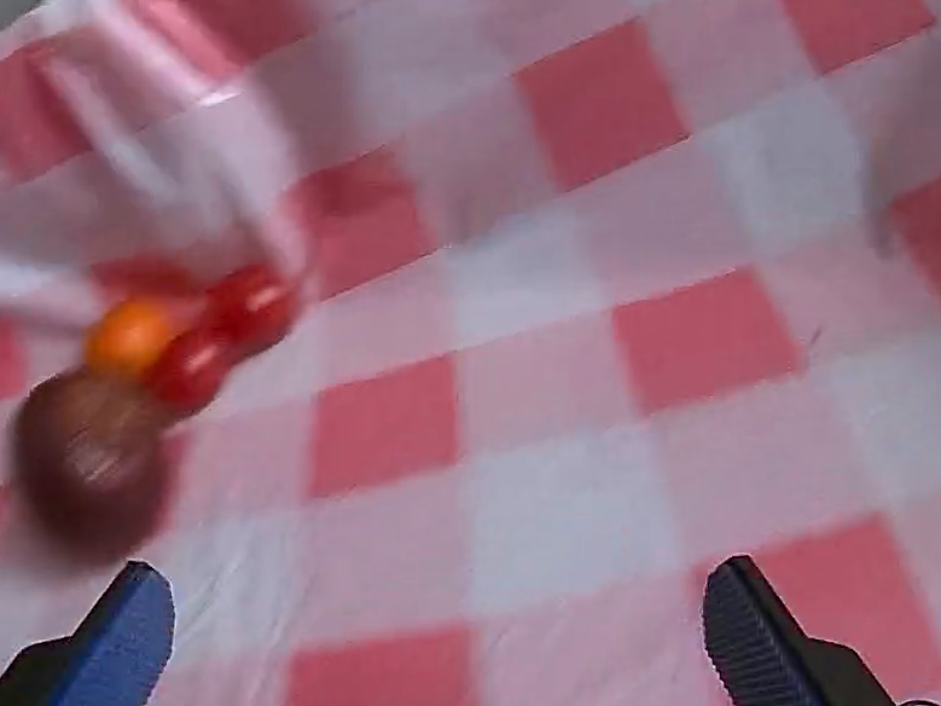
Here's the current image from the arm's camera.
### After rotating the image 180 degrees, does the tomato near (253, 305) appear to the left of the dark brown round fruit near (91, 463)?
Options: yes | no
yes

### Of the two upright gridlines in a rule-of-thirds overlay, which one, left or right, is more distant from the tomato near (253, 305)?
Options: left | right
right

### A puck slides from the dark brown round fruit near (91, 463) horizontally toward the right border of the image. Will it go over the image's central vertical line?
Options: no | yes
yes

### Which of the dark brown round fruit near (91, 463) or the tomato near (253, 305) would a wiper moving upward from the image's bottom border reach sooner?
Options: the tomato | the dark brown round fruit
the dark brown round fruit

